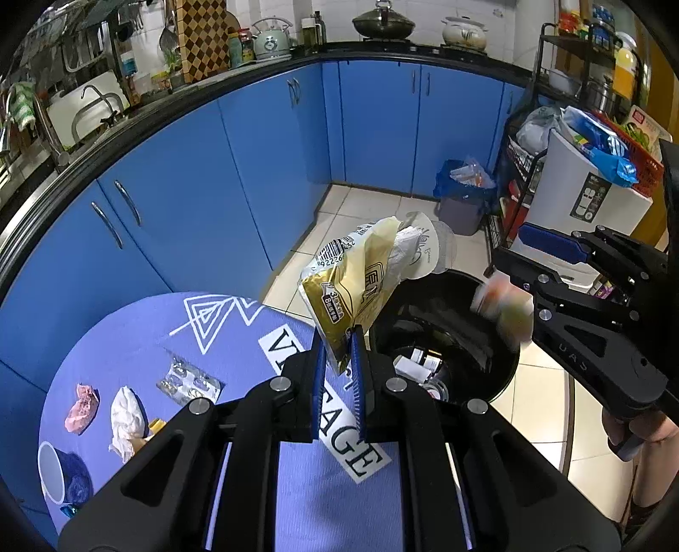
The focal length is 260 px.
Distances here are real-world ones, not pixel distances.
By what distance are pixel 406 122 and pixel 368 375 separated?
1.25 metres

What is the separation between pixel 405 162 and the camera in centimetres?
121.7

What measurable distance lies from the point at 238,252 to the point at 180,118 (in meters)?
0.45

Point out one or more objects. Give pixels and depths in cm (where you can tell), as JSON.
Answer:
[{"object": "crumpled yellow snack bag", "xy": [357, 289], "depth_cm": 10.2}, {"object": "white tissue", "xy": [127, 416]}, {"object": "foil blister pack", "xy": [187, 380], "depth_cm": 21.8}, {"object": "purple tablecloth", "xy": [127, 340], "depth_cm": 25.0}, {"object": "pink wad", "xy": [83, 408]}, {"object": "white cup", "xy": [51, 471]}]

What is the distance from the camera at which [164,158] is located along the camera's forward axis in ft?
1.38

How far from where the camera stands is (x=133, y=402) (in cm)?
18.7

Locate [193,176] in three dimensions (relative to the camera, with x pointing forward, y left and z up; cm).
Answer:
(51.8, 34.2, 22.6)

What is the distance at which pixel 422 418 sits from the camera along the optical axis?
0.194 ft

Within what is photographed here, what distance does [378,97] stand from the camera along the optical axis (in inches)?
38.87

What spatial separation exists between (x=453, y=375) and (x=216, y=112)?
2.680 feet

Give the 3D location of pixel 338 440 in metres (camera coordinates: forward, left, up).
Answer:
(0.186, 0.000, -0.140)

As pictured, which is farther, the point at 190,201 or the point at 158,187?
the point at 190,201

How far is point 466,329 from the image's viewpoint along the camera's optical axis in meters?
0.44

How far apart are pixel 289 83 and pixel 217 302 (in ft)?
2.67

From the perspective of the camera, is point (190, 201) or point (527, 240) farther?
point (190, 201)

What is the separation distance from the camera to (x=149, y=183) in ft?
1.32

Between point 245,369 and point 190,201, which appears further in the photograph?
point 190,201

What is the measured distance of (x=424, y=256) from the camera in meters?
0.13
